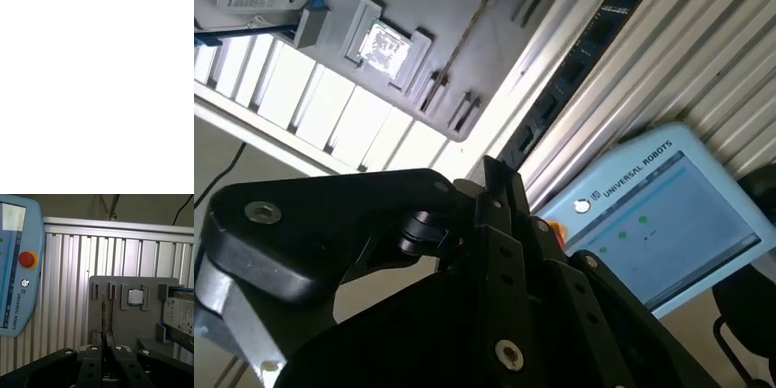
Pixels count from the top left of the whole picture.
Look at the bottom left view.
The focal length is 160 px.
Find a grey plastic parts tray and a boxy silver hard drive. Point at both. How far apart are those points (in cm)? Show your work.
Grey plastic parts tray: at (139, 323), depth ≈ 37.1 cm
Boxy silver hard drive: at (190, 315), depth ≈ 27.2 cm
Difference in the image plane ≈ 6.6 cm
Depth difference = 37.1 − 27.2 = 9.9 cm
Straight-line distance = √(difference in the image plane² + depth difference²) = √(6.6² + 9.9²) = 11.9 cm
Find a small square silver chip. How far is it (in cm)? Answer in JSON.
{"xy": [135, 297], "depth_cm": 35.5}
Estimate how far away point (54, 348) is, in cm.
38.0
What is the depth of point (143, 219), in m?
1.028
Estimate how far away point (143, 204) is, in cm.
103.5
